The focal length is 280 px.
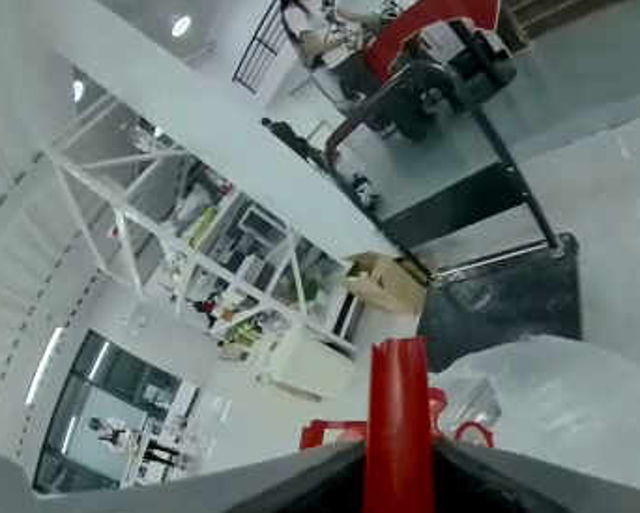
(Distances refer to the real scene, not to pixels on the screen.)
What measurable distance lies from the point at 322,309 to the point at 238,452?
1846 mm

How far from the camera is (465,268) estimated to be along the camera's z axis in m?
0.966

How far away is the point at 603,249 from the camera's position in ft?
2.164

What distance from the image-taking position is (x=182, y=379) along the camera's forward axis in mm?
5418

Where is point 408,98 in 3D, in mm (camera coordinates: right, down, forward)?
(621, -1257, 2042)

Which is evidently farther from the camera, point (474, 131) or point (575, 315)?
point (474, 131)

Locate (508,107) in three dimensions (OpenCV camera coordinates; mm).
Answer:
(989, -896, 1305)

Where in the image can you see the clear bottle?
(468, 397)

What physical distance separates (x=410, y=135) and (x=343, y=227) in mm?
1173

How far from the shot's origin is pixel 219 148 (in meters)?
1.428

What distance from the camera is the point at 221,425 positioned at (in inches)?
128.12

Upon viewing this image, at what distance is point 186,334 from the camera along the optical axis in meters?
5.694

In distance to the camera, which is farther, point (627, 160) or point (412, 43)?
point (412, 43)

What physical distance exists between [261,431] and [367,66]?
297.2cm

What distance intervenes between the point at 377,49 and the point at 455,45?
123.2 cm

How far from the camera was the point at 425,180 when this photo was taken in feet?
5.219

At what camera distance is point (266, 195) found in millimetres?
1534

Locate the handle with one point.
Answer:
(397, 474)

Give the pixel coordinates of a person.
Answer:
(304, 6)

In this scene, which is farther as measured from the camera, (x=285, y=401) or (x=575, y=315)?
(x=285, y=401)
